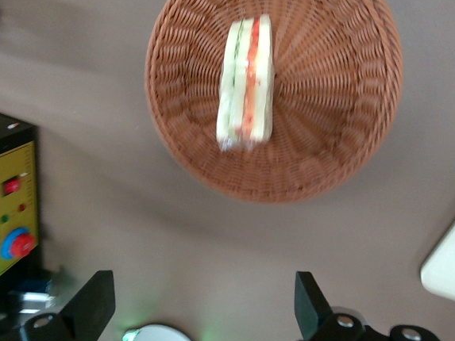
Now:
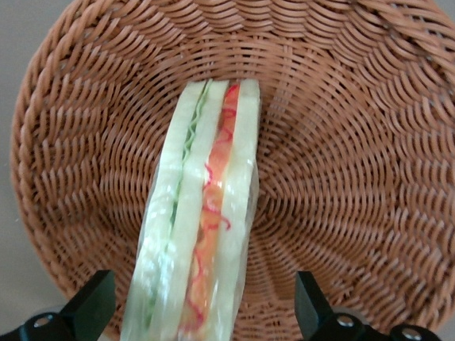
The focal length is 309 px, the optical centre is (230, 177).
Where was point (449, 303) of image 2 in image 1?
[384, 124]
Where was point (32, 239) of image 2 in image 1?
[157, 122]
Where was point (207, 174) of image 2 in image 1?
[247, 63]
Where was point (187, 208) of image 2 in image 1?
[239, 78]
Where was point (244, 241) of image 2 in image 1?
[267, 92]
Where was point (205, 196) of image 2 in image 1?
[247, 72]
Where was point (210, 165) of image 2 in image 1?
[248, 59]
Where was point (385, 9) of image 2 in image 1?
out of view
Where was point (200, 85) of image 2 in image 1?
[239, 22]
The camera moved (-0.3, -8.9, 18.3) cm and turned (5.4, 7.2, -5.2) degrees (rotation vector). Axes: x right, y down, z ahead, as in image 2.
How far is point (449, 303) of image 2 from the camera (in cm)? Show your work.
Match in image 1: (384, 124)
Lens distortion: small
Corrected for the turn = (384, 124) rotated by (-5.4, -7.2, 5.2) degrees = (340, 167)
Shift in y = 167 - 303 = -136 px
Pixels from centre = 167 - 177 = -10 px
Depth = (focal length * move down - pixels from centre * move ahead) / shift = (309 * (-8.9) - (-10) * 18.3) / (-136) = (-2750.1 - (-183)) / (-136) = -2567.1 / (-136) = 18.9 cm
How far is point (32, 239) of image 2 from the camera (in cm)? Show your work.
Match in image 1: (157, 122)
Lens distortion: small
Corrected for the turn = (157, 122) rotated by (-5.4, -7.2, 5.2) degrees = (120, 142)
Shift in y = 142 - 239 = -97 px
Pixels from centre = 142 - 177 = -35 px
Depth = (focal length * move down - pixels from centre * move ahead) / shift = (309 * (-8.9) - (-35) * 18.3) / (-97) = (-2750.1 - (-640.5)) / (-97) = -2109.6 / (-97) = 21.7 cm
